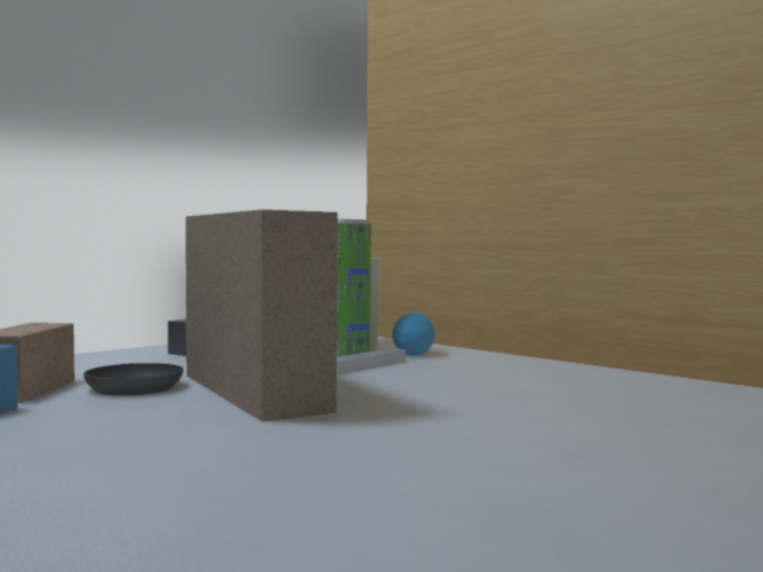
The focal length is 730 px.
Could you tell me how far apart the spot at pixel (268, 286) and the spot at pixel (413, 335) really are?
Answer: 27.4 cm.
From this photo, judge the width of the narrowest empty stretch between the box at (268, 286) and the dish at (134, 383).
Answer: 1.1 cm.
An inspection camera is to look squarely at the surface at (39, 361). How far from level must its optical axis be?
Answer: 0°.
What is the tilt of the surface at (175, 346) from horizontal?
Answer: 90°.
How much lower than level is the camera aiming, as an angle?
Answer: 3°.
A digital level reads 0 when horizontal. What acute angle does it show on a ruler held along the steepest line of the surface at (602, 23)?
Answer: 90°.
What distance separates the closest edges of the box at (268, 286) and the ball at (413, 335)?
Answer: 15.4 cm.
